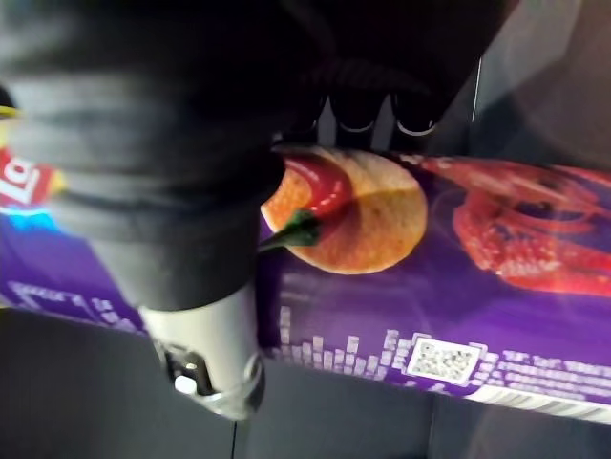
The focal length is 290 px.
> What's the distance from my viewpoint to the point at (338, 274)? Round it.
approx. 0.08 m
> depth of the point at (23, 260)
Round it.
approx. 0.08 m
> which one closer to camera, the point at (335, 166) or the point at (329, 54)?
the point at (329, 54)
> i need the depth for the point at (606, 319)
Round it.
approx. 0.07 m
> The point at (335, 166) and the point at (47, 310): distance? Round it.
approx. 0.10 m
> how far is the point at (402, 332) from the point at (329, 54) in real life
Round it.
approx. 0.07 m
